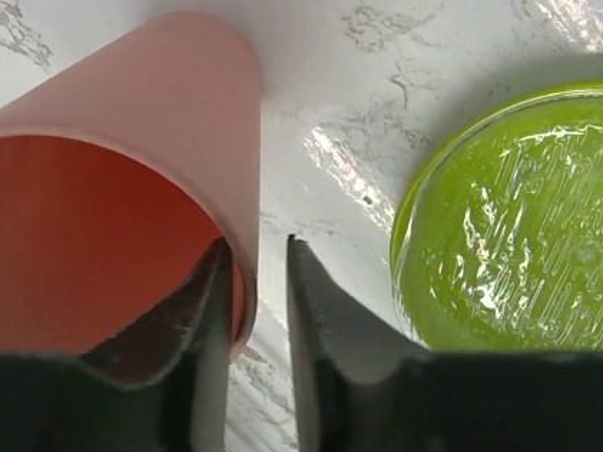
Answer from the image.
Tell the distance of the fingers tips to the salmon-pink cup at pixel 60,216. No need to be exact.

7 centimetres

